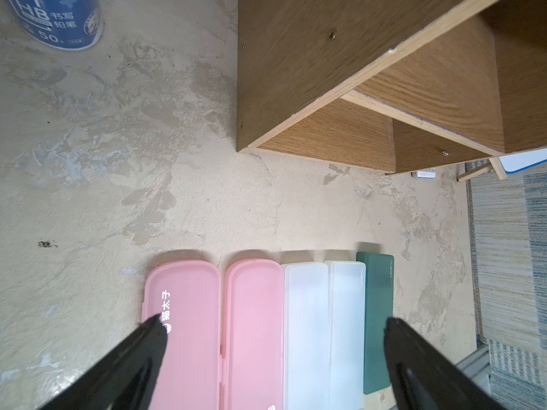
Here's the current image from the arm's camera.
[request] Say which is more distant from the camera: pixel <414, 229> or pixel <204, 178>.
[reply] pixel <414, 229>
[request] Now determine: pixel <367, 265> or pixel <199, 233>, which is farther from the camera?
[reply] pixel <367, 265>
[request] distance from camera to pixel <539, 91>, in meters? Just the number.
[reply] 0.263
